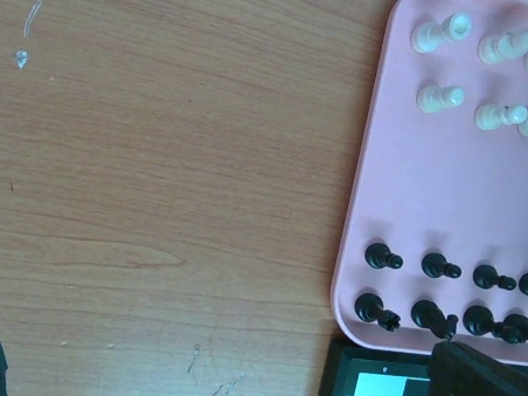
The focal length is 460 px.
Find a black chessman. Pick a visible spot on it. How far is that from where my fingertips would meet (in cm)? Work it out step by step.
Where the fingertips would meet: pixel (217, 370), depth ≈ 9.5 cm
Black chessman: pixel (370, 308), depth ≈ 27.4 cm
Ahead = object depth − fingertip depth = 27.4 − 9.5 = 17.9 cm
Right of the fingertips ≈ 9.4 cm
Down from the fingertips ≈ 2.8 cm
Distance = √(ahead² + right² + down²) = √(17.9² + 9.4² + 2.8²) = 20.4 cm
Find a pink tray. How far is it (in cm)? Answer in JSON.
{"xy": [500, 198], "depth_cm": 29.1}
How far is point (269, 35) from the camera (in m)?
0.252
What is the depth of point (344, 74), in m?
0.263
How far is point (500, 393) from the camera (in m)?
0.072
